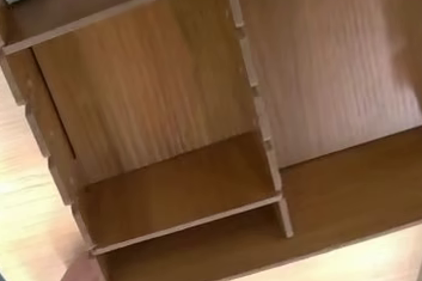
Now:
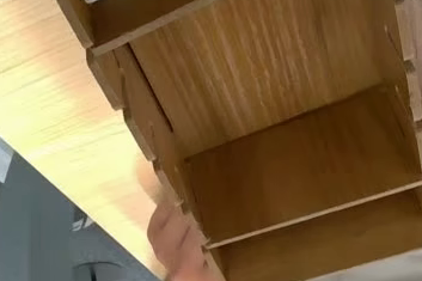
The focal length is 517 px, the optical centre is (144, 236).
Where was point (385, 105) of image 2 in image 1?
[252, 147]
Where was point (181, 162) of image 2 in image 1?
[79, 182]
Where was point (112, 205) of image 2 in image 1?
[25, 267]
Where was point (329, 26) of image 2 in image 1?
[205, 78]
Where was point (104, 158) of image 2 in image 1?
[22, 211]
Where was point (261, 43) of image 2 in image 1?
[152, 87]
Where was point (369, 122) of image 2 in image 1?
[239, 158]
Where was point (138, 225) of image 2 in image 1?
out of view
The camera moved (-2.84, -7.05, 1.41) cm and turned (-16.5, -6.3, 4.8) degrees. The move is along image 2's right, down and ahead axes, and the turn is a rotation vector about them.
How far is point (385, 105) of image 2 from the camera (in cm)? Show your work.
In image 1: (252, 147)
Lens distortion: small
With the camera's turn undone = (252, 147) rotated by (16.5, 6.3, -4.8) degrees = (312, -38)
Parallax in y = -38 - 105 = -143 px
Pixels from centre = -38 - 236 = -274 px
Depth = (focal length * move down - pixels from centre * move ahead) / parallax = (517 * (-7.05) - (-274) * 1.41) / (-143) = (-3644.85 - (-386.34)) / (-143) = -3258.51 / (-143) = 22.8 cm
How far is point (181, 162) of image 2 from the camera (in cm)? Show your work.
In image 1: (79, 182)
Lens distortion: small
With the camera's turn undone = (79, 182) rotated by (16.5, 6.3, -4.8) degrees = (123, 27)
Parallax in y = 27 - 162 = -135 px
Pixels from centre = 27 - 236 = -209 px
Depth = (focal length * move down - pixels from centre * move ahead) / parallax = (517 * (-7.05) - (-209) * 1.41) / (-135) = (-3644.85 - (-294.69)) / (-135) = -3350.16 / (-135) = 24.8 cm
